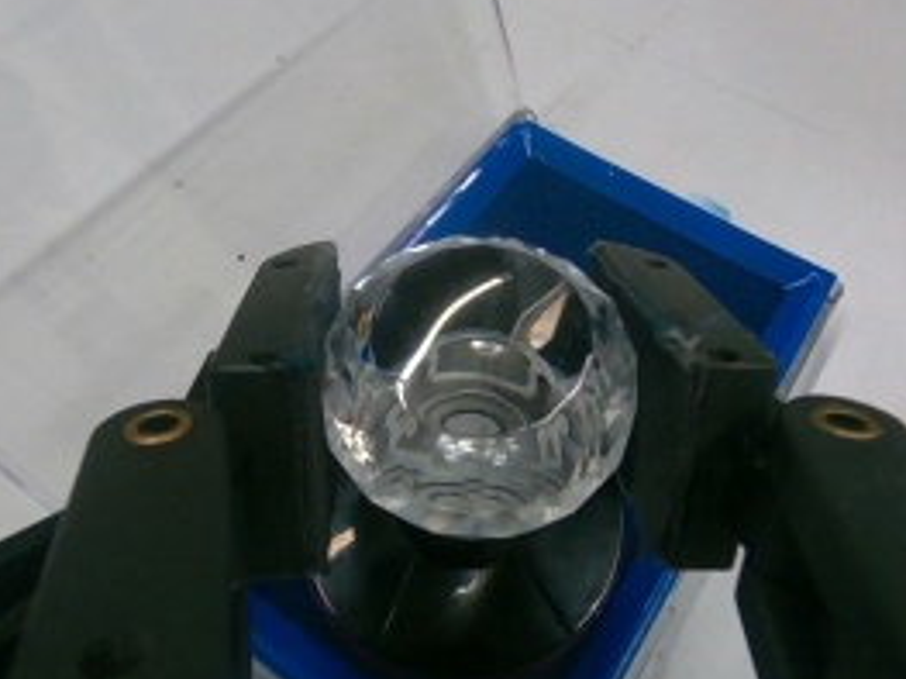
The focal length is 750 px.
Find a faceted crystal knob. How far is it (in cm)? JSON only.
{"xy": [480, 356], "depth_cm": 9.7}
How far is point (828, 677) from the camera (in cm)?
6.3
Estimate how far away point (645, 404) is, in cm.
9.2
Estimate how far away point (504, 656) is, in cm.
12.1
